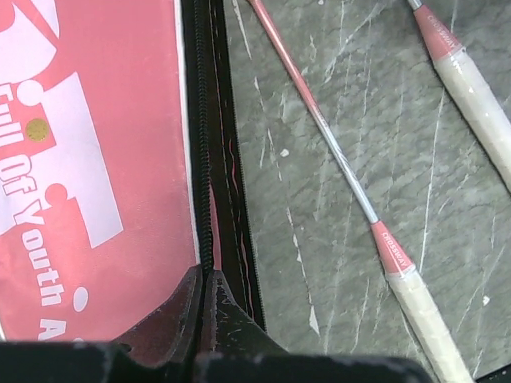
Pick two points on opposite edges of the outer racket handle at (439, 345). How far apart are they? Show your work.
Real size: about 2.5 cm
Edges: (425, 353), (452, 339)
Size in pixels = sqrt((452 - 425)^2 + (353 - 339)^2) = 30 px
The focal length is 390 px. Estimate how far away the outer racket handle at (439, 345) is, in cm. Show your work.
Distance = focal length * real size / size in pixels = 390 * 2.5 / 30 = 32.5 cm
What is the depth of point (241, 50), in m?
0.292
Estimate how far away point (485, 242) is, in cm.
36.1
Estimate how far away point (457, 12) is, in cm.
33.5
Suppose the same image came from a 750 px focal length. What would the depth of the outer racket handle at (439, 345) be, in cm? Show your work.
Distance = focal length * real size / size in pixels = 750 * 2.5 / 30 = 62.5 cm
